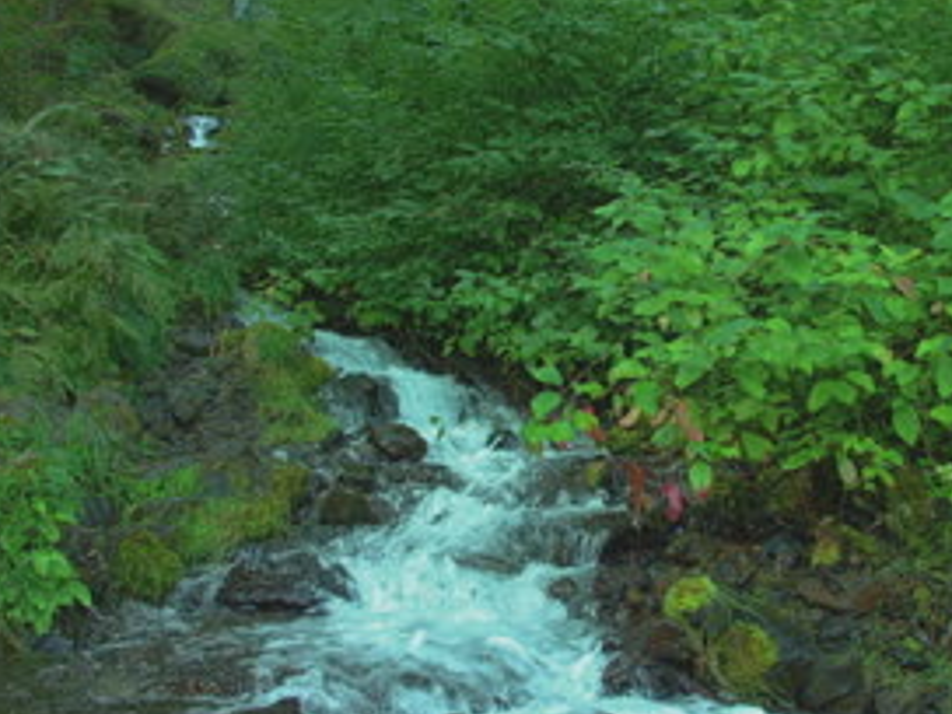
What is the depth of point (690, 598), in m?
4.62
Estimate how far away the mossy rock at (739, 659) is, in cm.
438.7
